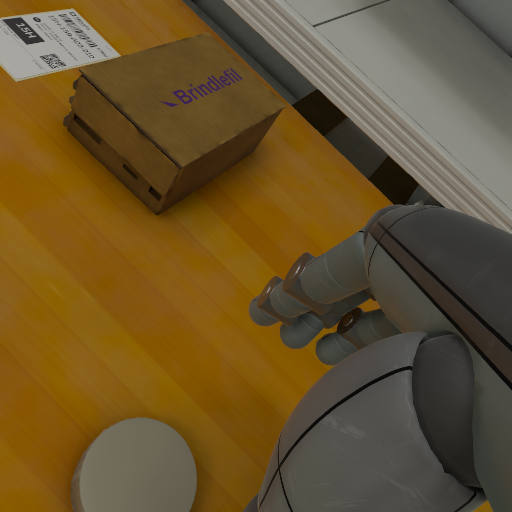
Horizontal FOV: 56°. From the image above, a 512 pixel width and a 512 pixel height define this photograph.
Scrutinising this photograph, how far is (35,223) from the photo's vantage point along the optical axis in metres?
0.377

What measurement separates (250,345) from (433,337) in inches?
12.69

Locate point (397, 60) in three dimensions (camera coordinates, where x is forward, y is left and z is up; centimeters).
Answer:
(65.9, -19.3, 26.7)

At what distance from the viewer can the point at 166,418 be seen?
0.343 metres

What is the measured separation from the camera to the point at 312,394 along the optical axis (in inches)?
3.87

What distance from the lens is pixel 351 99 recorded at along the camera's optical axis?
1.931 feet

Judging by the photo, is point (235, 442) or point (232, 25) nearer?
point (235, 442)

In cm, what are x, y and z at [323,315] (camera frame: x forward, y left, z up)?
(23.1, -3.2, -2.8)

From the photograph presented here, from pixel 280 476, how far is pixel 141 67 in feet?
1.336

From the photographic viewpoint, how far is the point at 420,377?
3.31 inches

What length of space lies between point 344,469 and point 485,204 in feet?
1.820

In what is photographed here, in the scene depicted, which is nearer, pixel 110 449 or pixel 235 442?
pixel 110 449

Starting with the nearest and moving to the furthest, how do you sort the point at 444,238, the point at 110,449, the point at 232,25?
1. the point at 444,238
2. the point at 110,449
3. the point at 232,25

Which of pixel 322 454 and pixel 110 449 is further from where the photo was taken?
pixel 110 449

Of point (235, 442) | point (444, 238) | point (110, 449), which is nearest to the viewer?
point (444, 238)

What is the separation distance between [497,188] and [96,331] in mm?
491

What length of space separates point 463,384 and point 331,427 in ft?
0.081

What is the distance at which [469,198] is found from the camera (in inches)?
22.59

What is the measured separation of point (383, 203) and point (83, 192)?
0.388 m

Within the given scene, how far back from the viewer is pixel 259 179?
54.0 cm

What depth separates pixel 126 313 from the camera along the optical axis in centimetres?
37.2

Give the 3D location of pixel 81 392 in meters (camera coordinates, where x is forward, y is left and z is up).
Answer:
(0.324, 0.117, -0.092)

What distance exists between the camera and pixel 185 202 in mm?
466
